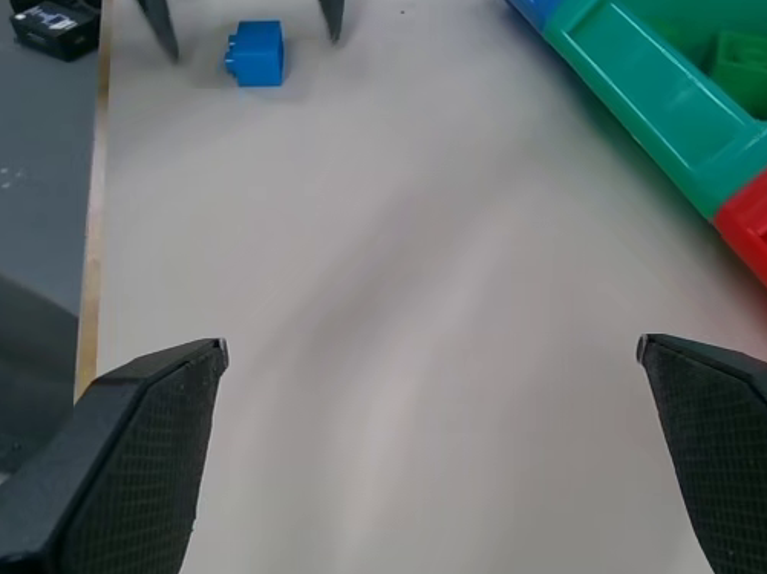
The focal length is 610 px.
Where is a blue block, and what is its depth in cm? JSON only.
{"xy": [254, 55], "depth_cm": 25.4}
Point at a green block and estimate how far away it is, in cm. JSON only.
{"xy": [755, 71], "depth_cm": 24.1}
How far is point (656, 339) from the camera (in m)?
0.10
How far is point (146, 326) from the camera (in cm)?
19.2
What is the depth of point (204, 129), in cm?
26.0
